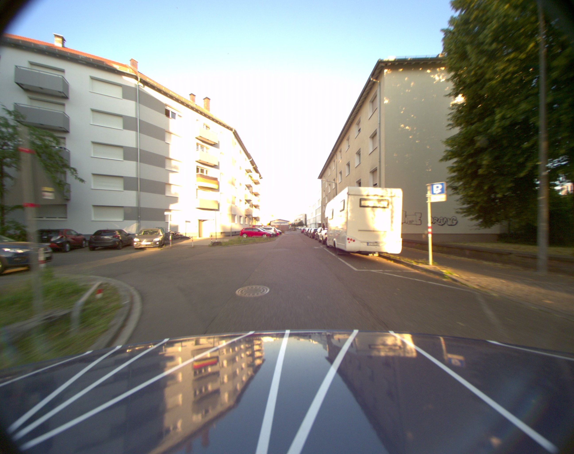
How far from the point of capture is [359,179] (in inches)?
807

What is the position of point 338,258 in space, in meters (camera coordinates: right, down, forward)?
(2.59, 1.49, 10.28)

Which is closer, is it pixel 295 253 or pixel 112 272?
pixel 112 272

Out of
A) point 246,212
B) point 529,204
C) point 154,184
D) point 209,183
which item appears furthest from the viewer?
point 246,212

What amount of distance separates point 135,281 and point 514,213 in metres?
14.6

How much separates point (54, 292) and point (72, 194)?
18.7m

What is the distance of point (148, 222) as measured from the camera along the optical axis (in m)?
20.0

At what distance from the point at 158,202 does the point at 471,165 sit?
24.2 metres

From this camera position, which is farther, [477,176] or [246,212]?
[246,212]

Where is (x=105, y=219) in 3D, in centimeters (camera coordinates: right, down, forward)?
(-1658, -85, 1831)

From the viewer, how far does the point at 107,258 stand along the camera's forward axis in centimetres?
1111

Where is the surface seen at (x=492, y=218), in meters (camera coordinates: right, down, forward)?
(9.72, -0.52, 9.57)

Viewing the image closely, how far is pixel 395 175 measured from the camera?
48.5 feet

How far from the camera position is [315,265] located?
28.2ft

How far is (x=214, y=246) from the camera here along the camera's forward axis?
54.0ft

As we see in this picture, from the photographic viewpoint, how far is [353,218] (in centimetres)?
842

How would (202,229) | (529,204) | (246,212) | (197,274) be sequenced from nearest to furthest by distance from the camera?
(197,274), (529,204), (202,229), (246,212)

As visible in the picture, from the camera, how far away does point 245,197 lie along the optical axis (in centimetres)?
3711

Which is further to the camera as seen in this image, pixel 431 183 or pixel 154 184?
pixel 154 184

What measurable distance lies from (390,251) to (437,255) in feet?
12.3

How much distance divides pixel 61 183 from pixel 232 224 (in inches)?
684

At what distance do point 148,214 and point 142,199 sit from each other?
1.49 meters

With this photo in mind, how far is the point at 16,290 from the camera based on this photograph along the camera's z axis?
4.53 metres
